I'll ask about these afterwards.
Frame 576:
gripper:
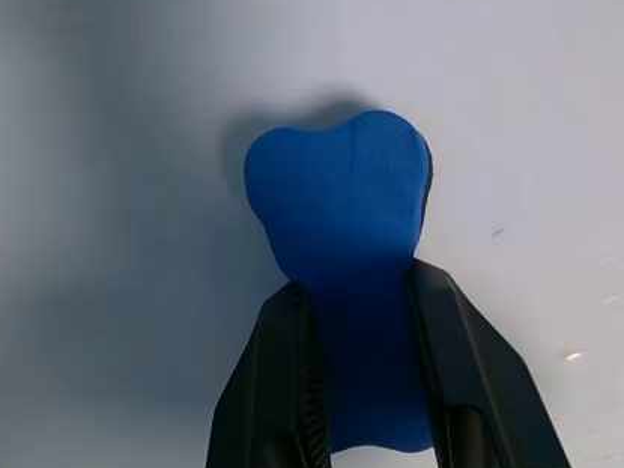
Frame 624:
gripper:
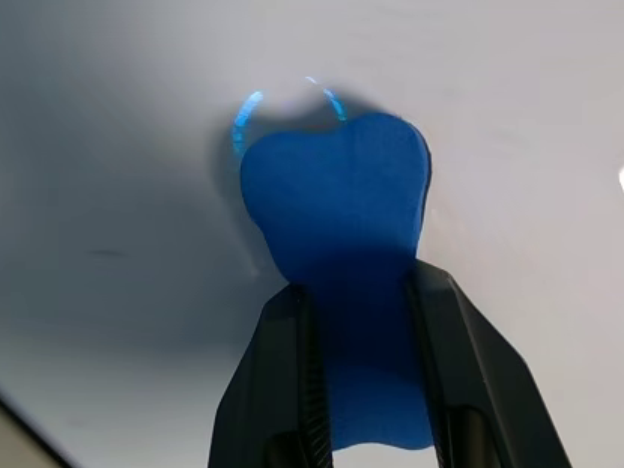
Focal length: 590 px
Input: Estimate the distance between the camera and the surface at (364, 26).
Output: 14.2 centimeters.
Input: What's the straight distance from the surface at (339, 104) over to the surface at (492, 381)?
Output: 8.5 centimeters.
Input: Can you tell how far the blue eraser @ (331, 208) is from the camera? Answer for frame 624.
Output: 12.8 centimeters.
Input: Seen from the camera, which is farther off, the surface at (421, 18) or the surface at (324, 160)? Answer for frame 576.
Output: The surface at (421, 18).
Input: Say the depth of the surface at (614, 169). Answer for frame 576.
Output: 15.0 centimeters.
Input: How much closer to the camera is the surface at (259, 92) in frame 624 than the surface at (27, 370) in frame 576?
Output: 4.0 centimeters.
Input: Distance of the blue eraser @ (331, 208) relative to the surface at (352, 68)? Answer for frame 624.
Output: 4.0 centimeters.
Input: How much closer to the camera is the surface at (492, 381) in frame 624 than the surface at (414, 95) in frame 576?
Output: 6.7 centimeters.
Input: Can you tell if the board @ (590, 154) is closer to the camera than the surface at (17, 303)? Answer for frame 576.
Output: Yes.
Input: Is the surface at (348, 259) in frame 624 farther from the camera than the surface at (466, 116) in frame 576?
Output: No.
